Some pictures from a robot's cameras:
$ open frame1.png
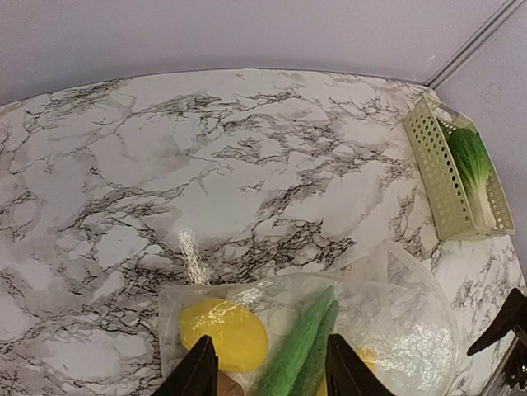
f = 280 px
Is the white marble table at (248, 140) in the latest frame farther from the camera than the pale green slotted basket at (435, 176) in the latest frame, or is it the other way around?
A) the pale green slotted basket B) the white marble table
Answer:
A
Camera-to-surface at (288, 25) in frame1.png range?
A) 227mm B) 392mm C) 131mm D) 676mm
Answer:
B
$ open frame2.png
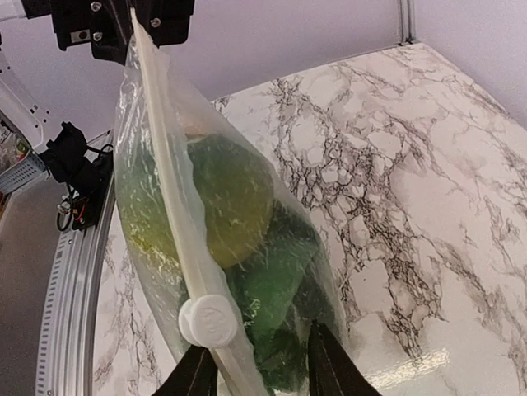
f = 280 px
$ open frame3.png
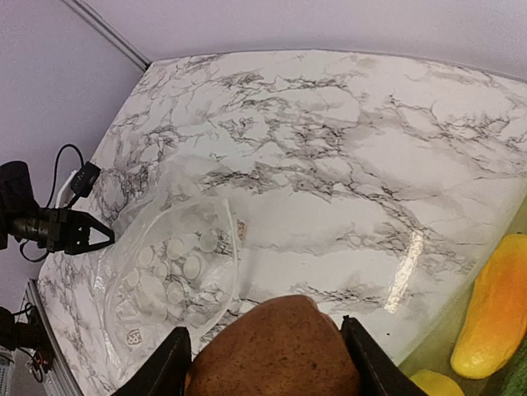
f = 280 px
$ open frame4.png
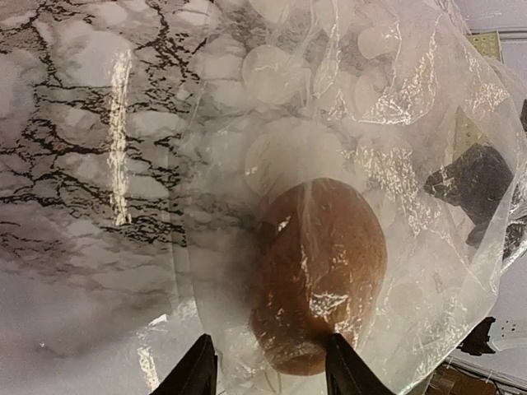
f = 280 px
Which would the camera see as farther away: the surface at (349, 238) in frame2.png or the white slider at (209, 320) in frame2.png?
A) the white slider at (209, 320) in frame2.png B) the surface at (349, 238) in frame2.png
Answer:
B
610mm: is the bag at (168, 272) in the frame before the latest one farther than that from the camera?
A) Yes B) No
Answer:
B
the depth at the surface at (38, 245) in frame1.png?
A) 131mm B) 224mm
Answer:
B
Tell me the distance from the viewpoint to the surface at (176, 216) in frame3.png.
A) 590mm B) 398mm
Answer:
B
